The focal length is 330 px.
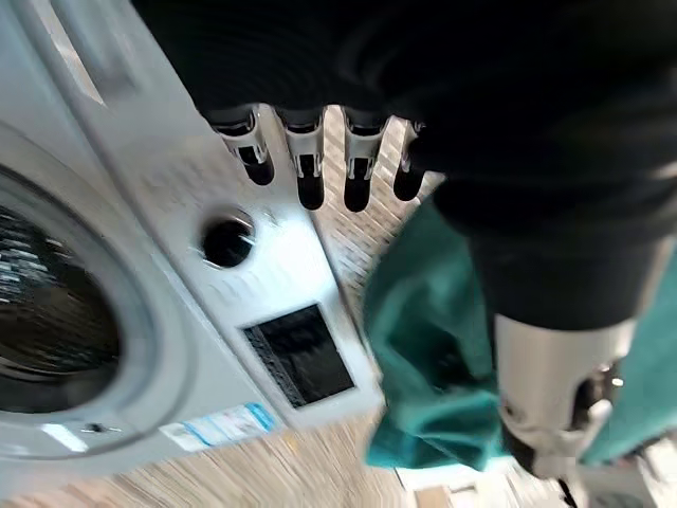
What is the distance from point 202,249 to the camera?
0.304 metres

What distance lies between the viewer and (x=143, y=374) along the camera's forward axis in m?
0.381

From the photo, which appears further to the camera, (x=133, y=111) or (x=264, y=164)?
(x=133, y=111)

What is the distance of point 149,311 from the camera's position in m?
0.335

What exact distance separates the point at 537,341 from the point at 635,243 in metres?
0.032

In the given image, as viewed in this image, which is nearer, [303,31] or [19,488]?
[303,31]

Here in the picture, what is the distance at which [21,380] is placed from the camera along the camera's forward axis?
40.5 centimetres

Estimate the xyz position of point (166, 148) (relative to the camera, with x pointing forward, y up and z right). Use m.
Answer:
(0.261, 0.099, -0.141)

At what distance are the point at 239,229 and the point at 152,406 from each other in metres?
0.275

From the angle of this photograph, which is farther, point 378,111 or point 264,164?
point 264,164

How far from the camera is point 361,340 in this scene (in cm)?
40.0

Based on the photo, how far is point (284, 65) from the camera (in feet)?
0.234

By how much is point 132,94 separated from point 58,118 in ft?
0.185

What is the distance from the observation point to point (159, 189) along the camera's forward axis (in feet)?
0.899

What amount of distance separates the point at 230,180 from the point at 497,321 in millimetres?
252

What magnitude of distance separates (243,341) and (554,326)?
13.14 inches

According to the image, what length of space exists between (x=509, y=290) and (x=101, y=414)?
1.658 feet

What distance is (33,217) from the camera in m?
0.276

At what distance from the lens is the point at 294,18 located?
0.203 ft

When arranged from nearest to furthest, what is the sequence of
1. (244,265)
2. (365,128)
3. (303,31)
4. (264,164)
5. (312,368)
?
(303,31)
(365,128)
(264,164)
(244,265)
(312,368)

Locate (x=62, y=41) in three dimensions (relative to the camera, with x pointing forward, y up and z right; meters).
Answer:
(0.219, 0.156, -0.191)

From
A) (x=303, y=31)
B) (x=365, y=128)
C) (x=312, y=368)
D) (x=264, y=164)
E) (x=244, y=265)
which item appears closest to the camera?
(x=303, y=31)

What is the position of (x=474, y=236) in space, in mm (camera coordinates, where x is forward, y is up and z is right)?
(79, 9, 31)
